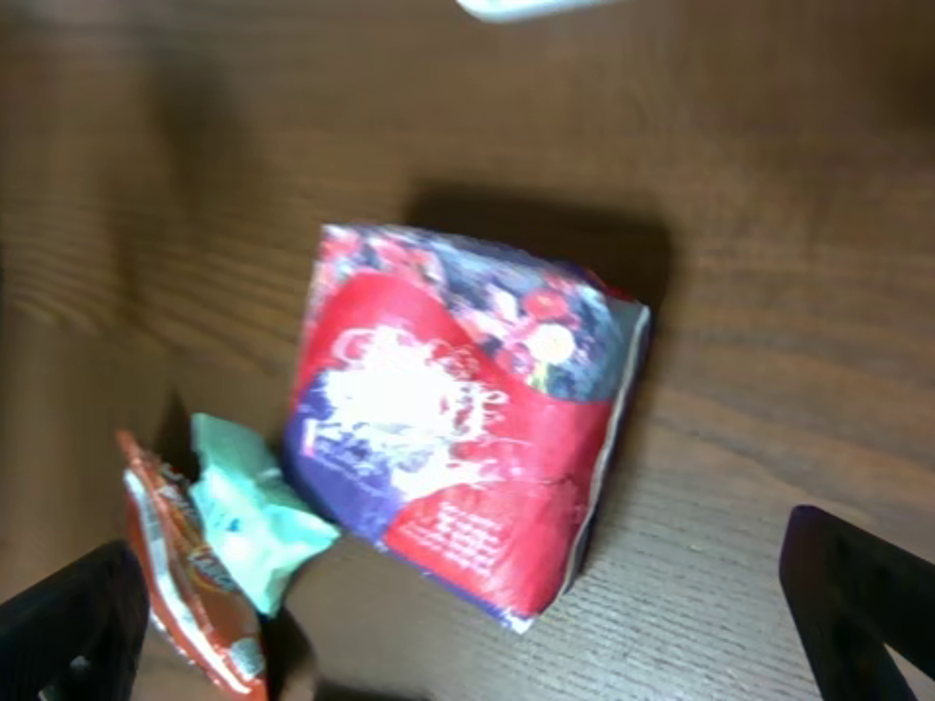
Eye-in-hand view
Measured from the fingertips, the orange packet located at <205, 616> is 28.3 centimeters away.
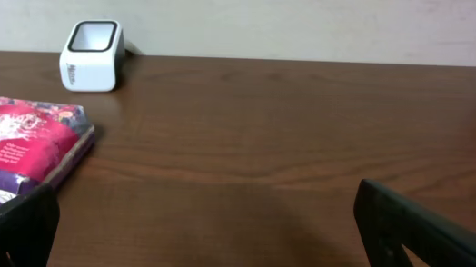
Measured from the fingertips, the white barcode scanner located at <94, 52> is 41.6 centimeters away.
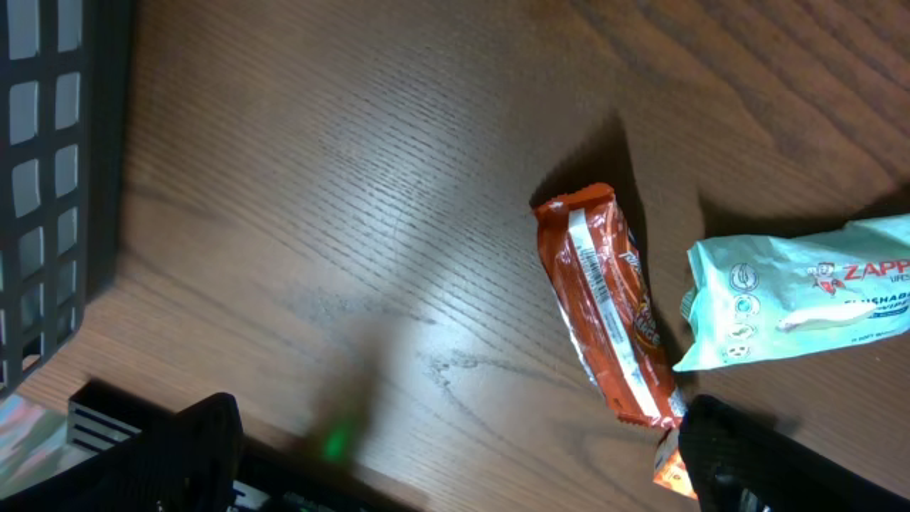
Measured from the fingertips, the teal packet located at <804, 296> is 20.3 centimeters away.
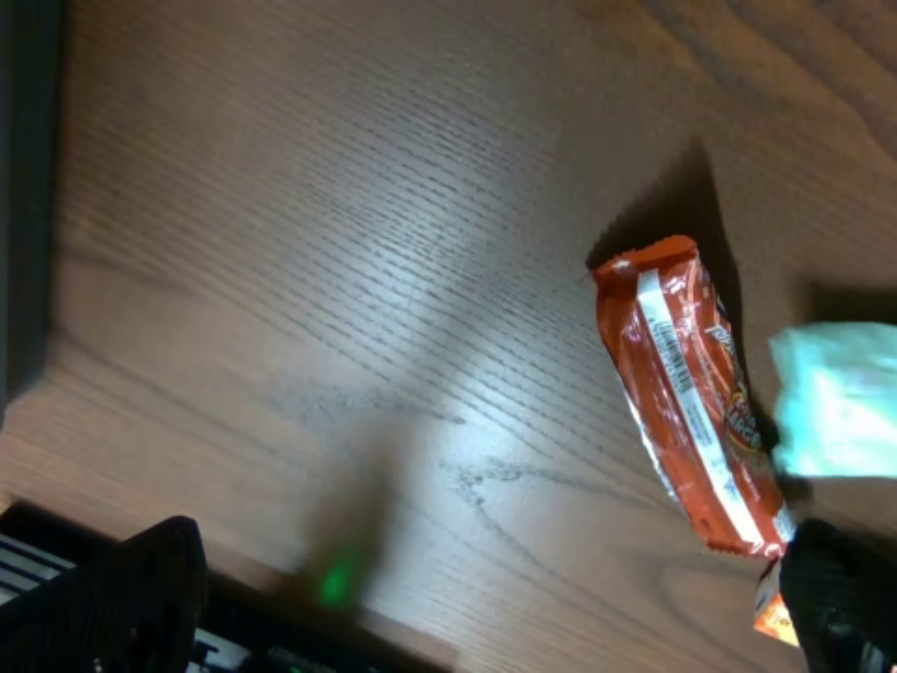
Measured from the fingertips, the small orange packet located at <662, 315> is 15.7 centimeters away.
